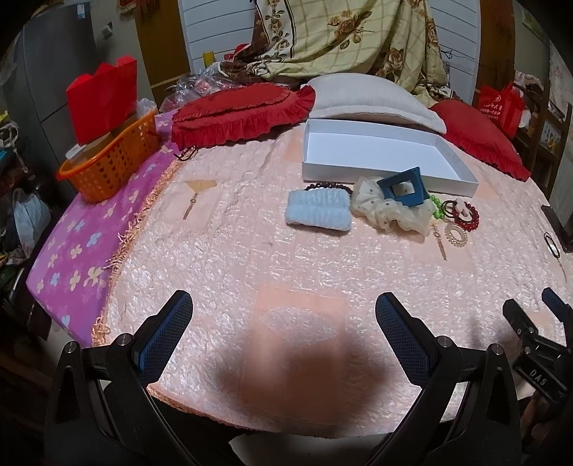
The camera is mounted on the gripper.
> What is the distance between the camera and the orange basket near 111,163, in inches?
It's 14.5 inches away.
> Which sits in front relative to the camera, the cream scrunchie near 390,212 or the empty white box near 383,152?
The cream scrunchie, it seems.
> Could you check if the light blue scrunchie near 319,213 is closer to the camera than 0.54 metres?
yes
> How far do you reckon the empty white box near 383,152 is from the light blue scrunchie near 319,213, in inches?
That's roughly 10.1 inches.
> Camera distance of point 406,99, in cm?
Approximately 43.0 centimetres.
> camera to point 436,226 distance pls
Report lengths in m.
Close to 0.270 metres.
